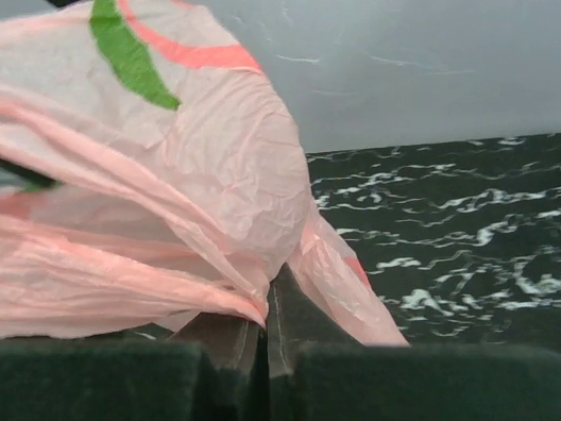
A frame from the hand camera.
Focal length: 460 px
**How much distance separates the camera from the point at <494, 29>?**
60.3 centimeters, roughly.

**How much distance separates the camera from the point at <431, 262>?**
59.4 centimeters, roughly.

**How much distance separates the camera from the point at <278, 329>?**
8.6 centimeters, roughly.

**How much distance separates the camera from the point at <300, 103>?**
67.3 centimeters, roughly.

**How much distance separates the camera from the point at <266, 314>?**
9.5 centimeters, roughly.

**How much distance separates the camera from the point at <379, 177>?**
68.1 centimeters, roughly.

